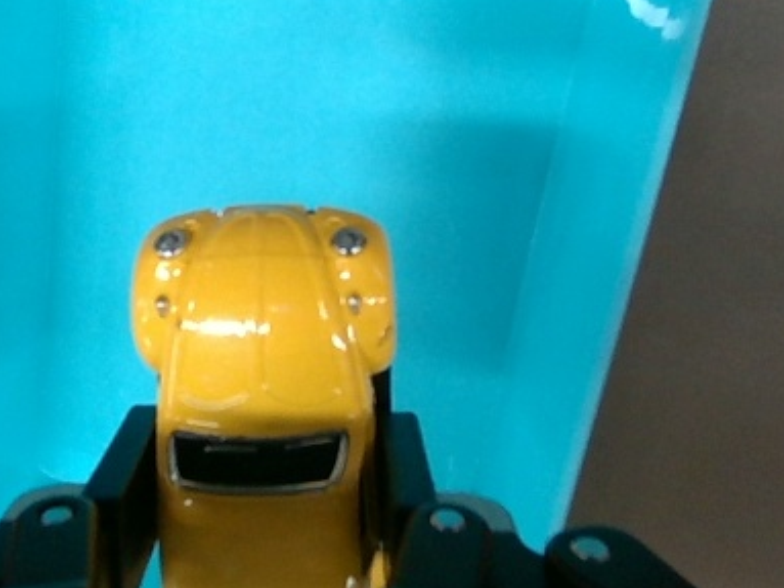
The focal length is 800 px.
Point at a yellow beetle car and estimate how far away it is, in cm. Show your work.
Position in the image: (263, 302)
Edge pixels: (156, 435), (373, 435)
Apparent size = 373 - 156 = 217 px
Physical size ≈ 3.7 cm
Distance = focal length × physical size / apparent size = 800 × 3.7 / 217 = 13.6 cm
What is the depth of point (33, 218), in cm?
35.4
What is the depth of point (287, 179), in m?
0.35
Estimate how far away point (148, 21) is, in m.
0.34
